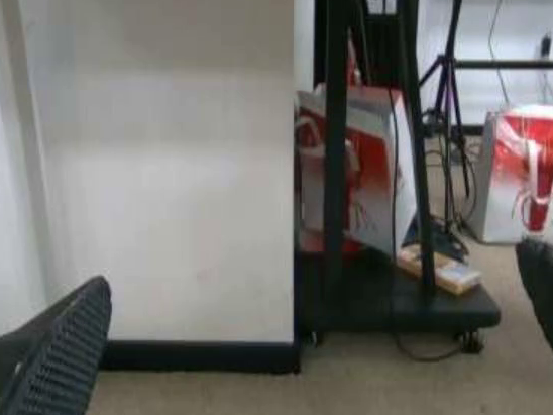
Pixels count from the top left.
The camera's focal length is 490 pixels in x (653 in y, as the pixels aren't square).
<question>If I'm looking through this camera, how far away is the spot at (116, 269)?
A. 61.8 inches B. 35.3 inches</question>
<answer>B</answer>
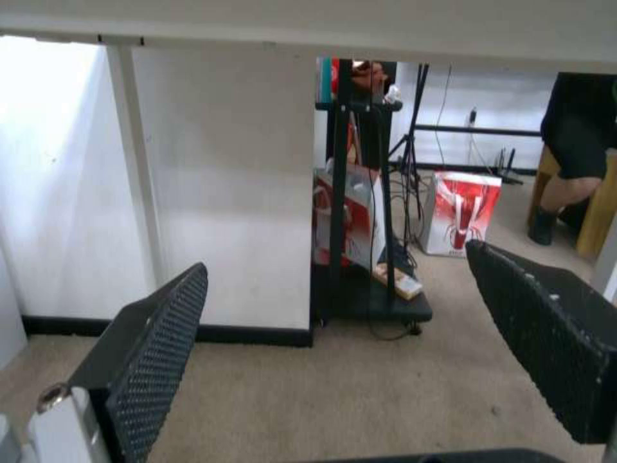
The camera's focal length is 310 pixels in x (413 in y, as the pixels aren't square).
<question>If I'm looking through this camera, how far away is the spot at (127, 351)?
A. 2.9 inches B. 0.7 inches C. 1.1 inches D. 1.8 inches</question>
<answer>A</answer>
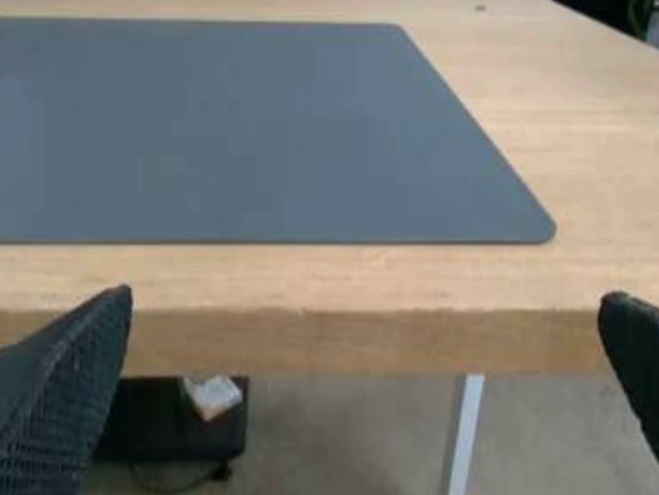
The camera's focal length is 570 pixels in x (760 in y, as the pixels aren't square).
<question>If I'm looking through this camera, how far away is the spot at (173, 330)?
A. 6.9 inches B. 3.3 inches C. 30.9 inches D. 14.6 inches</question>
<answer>A</answer>
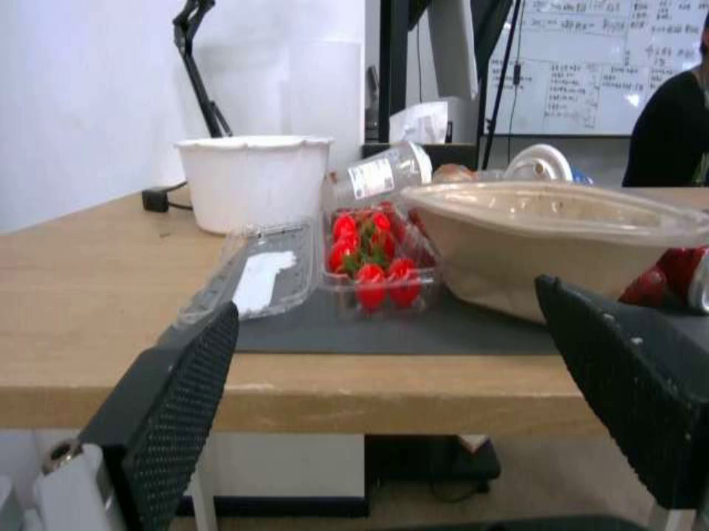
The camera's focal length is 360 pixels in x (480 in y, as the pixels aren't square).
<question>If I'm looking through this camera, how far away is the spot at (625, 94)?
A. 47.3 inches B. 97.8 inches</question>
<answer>B</answer>
